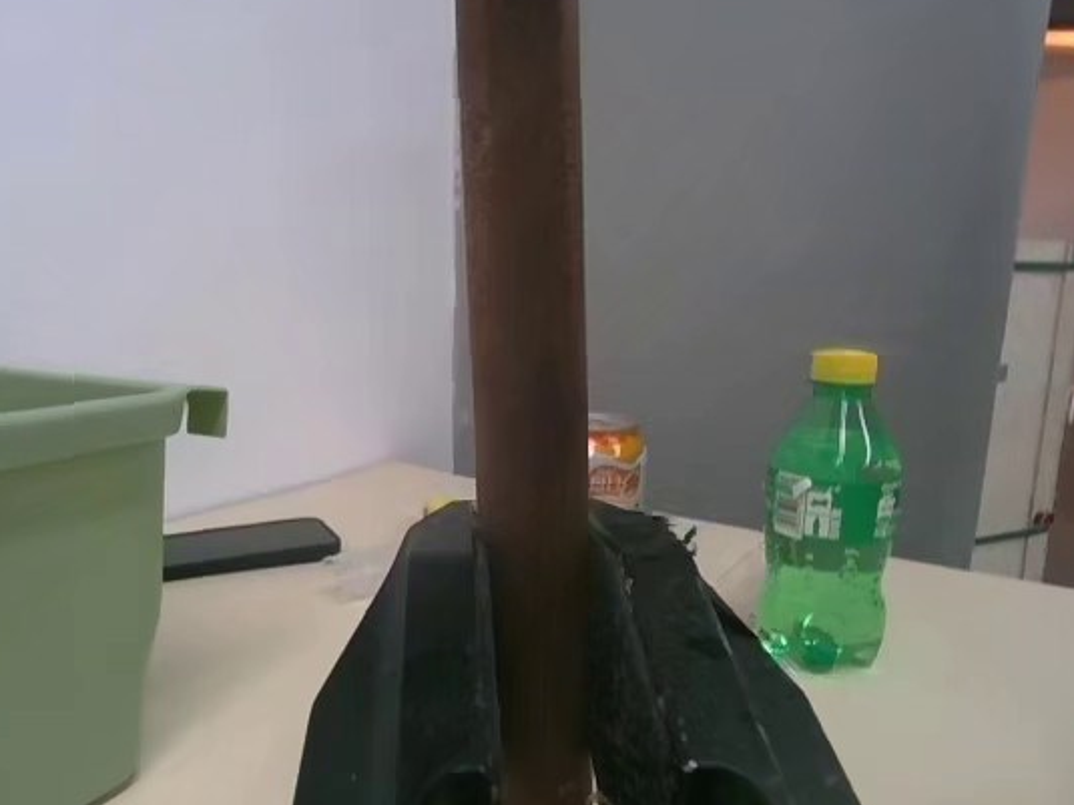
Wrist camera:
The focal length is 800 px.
**Question:** Estimate the distance from the camera to the wooden pole at (514,15). Report lengths in centimetres. Just the number.
**Answer:** 7.3

**Question:** What's the physical length of the green soda bottle at (836,462), in centimetres? Just the number.
**Answer:** 15.8

**Question:** What's farther from the viewpoint: the green soda bottle at (836,462) or the can at (617,446)?
**Answer:** can

